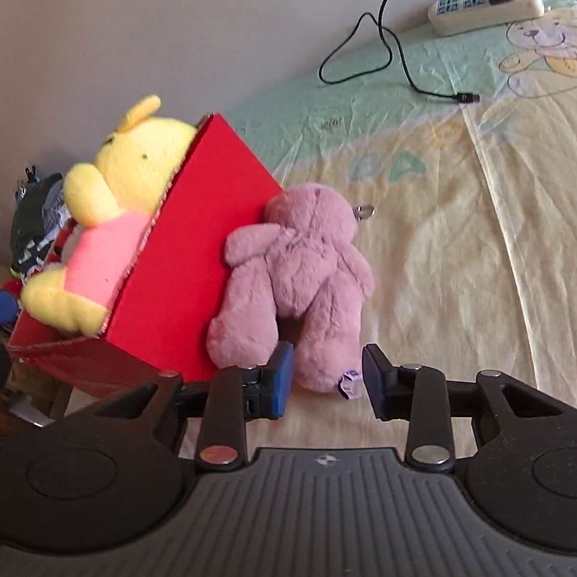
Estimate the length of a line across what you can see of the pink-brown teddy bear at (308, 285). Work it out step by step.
True span ~ 8.7 cm
Edges: (232, 270), (367, 297)
Span in the image = sqrt((367 - 232)**2 + (297 - 270)**2) = 138 px
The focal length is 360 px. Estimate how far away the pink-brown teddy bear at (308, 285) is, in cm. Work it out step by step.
Distance = focal length * true span / span in the image = 360 * 8.7 / 138 = 22.7 cm
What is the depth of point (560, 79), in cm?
25.9
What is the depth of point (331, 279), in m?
0.22
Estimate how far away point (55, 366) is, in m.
0.21
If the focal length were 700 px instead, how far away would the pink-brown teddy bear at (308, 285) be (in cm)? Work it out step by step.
Distance = focal length * true span / span in the image = 700 * 8.7 / 138 = 44.1 cm
